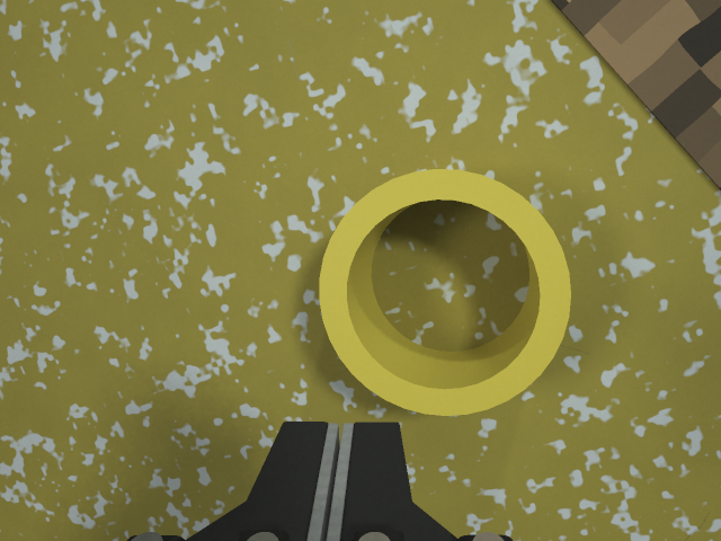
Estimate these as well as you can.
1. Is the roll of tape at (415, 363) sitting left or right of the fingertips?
right
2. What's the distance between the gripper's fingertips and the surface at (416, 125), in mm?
180
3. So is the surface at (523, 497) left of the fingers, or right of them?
right
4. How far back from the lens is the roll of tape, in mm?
240
